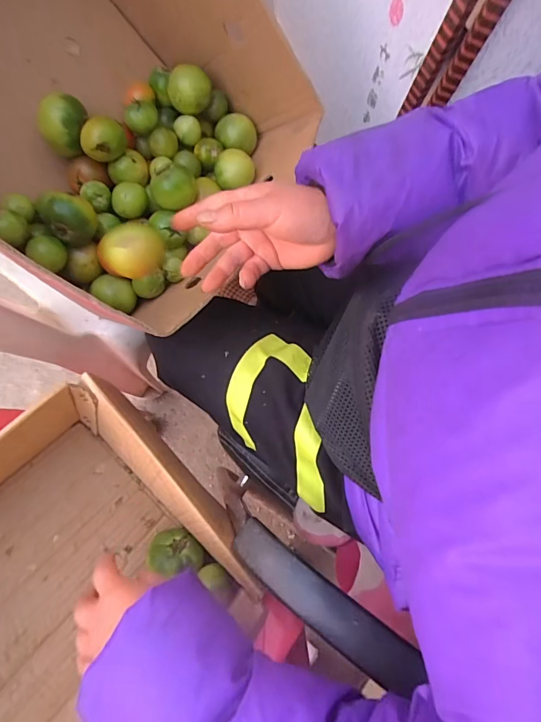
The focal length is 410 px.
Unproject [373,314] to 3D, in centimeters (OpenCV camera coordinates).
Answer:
(8.2, -3.9, 33.2)

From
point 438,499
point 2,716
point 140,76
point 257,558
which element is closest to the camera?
point 438,499

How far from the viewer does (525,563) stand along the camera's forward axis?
136 millimetres

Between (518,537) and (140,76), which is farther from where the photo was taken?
(140,76)

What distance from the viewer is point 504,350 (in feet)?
0.503

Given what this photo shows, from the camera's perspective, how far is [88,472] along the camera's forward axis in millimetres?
526

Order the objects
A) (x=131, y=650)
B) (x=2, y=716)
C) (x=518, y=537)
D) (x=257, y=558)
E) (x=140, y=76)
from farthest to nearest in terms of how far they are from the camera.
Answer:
(x=140, y=76), (x=2, y=716), (x=257, y=558), (x=131, y=650), (x=518, y=537)

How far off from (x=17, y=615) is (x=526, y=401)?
55.2cm

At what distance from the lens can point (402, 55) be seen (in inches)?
19.34

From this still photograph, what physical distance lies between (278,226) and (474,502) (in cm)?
23.0

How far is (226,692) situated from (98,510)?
29.9 cm

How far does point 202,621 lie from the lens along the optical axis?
1.020ft

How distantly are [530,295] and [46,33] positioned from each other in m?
0.615

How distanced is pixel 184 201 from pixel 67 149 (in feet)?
0.524

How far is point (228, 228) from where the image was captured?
308 millimetres

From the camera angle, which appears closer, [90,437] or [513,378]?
[513,378]

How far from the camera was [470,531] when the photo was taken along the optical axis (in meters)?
0.148

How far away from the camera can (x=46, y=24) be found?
1.510ft

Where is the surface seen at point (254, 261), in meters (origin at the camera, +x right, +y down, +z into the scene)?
(-0.015, -0.091, 0.361)

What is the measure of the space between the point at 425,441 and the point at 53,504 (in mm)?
479

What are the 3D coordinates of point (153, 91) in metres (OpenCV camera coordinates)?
(-0.155, -0.356, 0.511)

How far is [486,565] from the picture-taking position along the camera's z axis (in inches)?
5.64

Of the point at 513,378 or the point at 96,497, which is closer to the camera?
the point at 513,378
